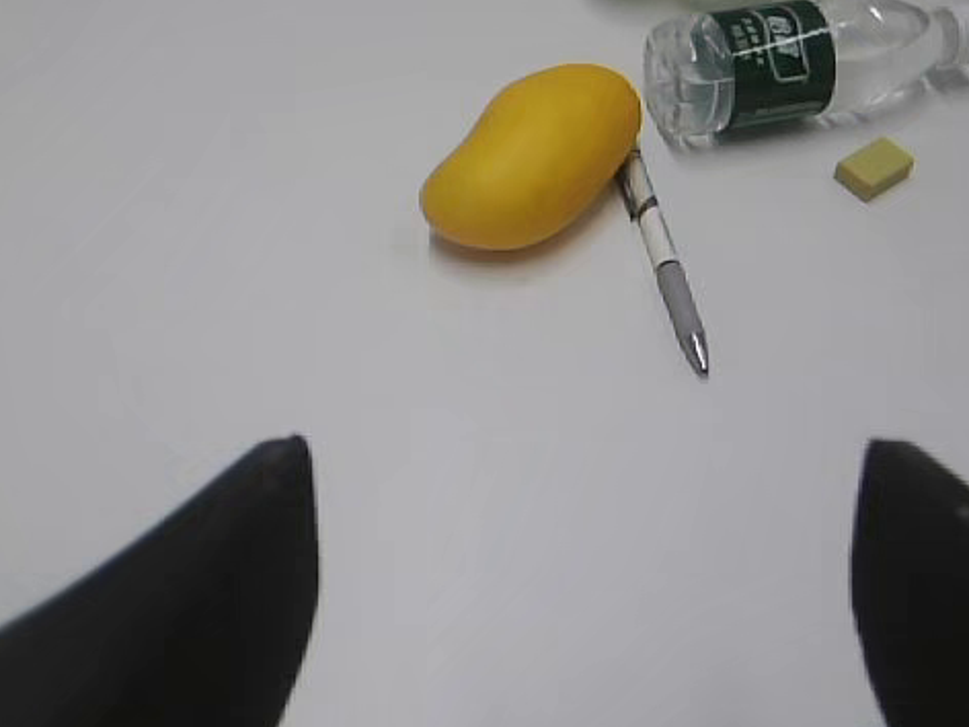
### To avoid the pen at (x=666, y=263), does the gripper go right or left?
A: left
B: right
A

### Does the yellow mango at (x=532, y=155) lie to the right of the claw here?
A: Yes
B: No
B

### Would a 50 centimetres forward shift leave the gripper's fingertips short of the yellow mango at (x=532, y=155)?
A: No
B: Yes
A

